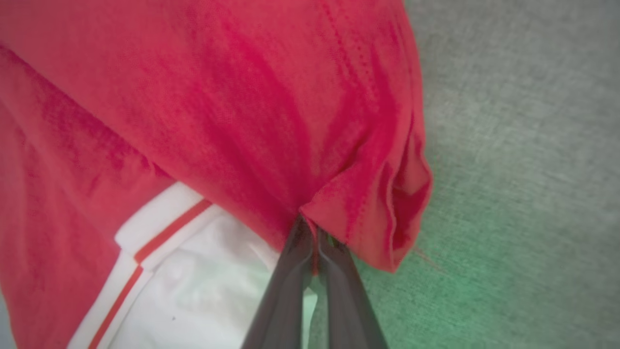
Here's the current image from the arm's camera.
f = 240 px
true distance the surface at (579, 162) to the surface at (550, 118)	0.7 inches
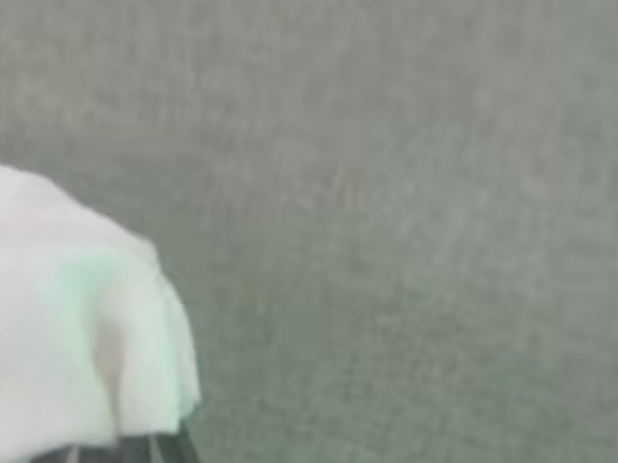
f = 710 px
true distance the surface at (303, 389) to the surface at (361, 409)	0.5 inches
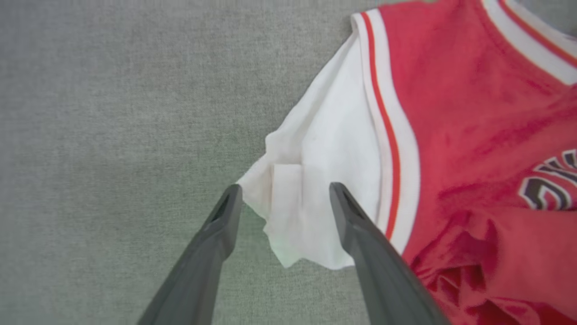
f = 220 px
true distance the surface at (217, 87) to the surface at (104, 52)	3.0 inches
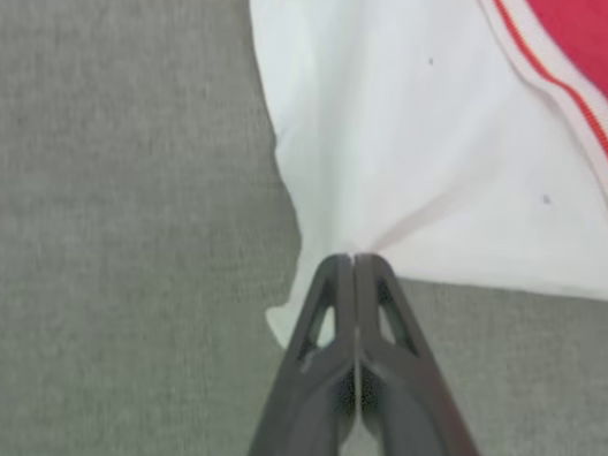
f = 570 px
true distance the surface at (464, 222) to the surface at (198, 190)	2.9 inches
